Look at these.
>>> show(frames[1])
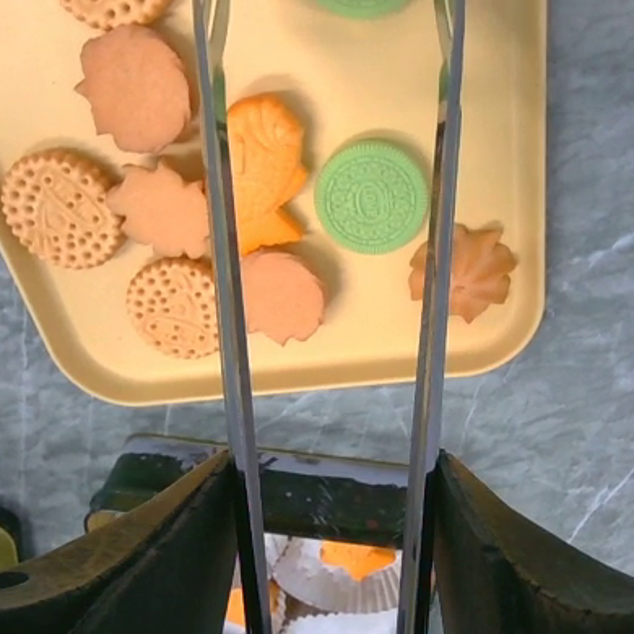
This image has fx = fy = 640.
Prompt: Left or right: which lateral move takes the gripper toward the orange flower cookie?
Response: left

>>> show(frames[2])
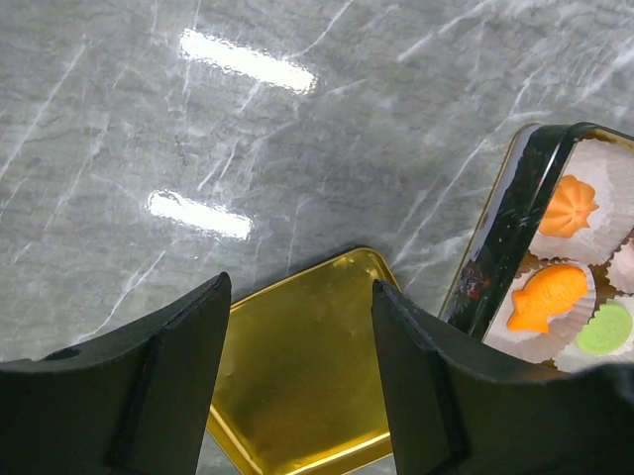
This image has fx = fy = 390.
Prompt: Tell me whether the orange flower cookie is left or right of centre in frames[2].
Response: right

